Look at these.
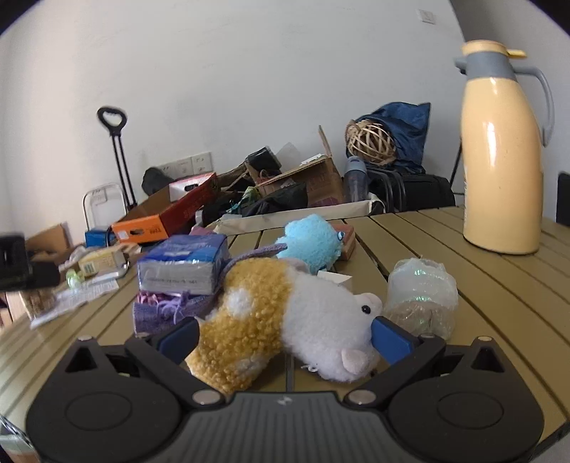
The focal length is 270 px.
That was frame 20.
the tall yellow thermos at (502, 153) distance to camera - 241 millimeters
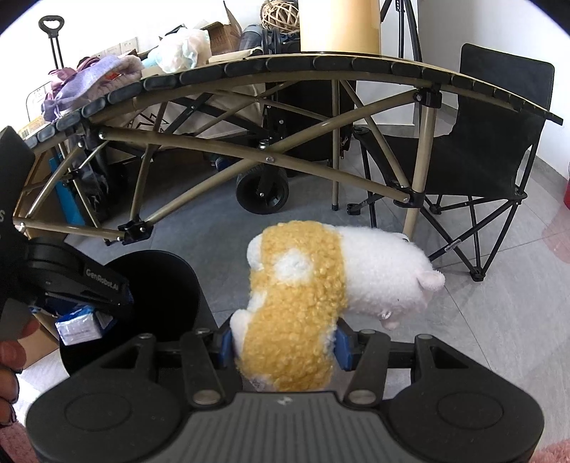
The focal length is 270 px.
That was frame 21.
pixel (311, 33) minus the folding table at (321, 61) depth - 169 millimeters
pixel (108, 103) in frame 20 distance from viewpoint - 944 millimeters
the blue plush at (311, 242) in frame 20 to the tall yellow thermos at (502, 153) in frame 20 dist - 293 millimeters
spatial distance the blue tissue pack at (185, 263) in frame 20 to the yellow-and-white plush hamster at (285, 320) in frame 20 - 72 millimeters
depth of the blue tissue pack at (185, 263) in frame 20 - 160 millimeters
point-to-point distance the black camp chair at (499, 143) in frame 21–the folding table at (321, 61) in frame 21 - 543 millimeters
